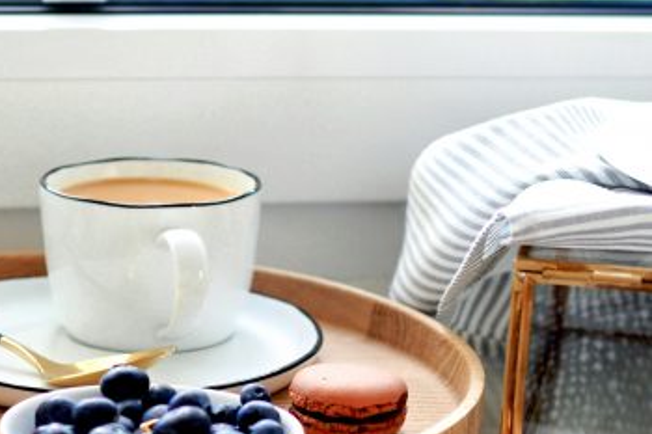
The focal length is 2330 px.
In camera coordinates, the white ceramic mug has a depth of 94.3cm.
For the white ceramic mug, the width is 8.6cm.
